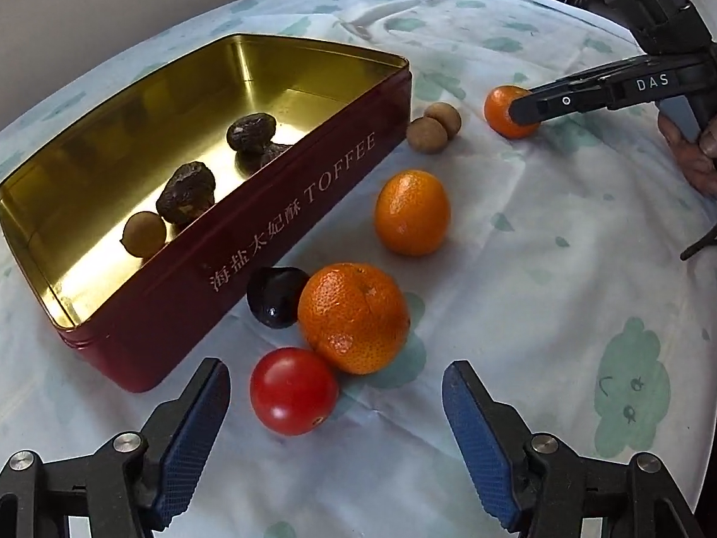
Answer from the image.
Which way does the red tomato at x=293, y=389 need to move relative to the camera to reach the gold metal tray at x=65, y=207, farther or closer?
Farther
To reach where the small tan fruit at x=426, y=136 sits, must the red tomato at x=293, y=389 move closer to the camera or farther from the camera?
Farther
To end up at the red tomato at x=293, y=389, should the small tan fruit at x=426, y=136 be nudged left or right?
Left
